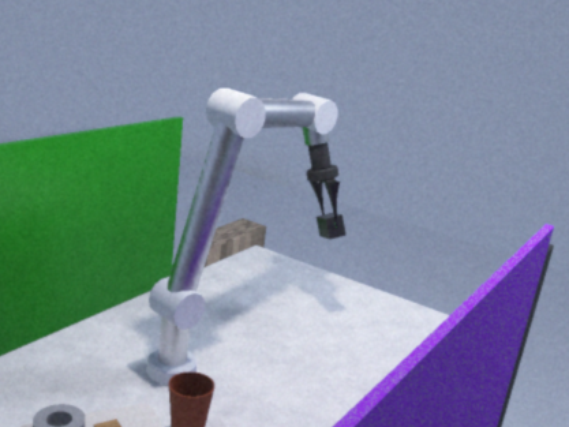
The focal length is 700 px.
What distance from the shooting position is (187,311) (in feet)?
4.538

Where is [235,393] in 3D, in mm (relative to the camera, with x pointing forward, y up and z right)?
(1428, -374, -103)

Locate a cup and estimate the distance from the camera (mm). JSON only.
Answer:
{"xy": [190, 408], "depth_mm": 1215}

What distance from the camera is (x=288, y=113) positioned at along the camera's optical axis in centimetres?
149.3

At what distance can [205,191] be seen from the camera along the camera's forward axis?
1.359 metres

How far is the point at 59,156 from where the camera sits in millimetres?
1885

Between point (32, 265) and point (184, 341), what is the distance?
700 millimetres

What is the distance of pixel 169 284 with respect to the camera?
1391 millimetres

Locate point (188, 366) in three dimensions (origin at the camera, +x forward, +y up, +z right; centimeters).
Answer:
(143.9, -32.0, -20.1)

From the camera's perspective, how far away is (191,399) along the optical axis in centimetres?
120.6

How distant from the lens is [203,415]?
1.238 m

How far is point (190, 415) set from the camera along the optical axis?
1.222 metres
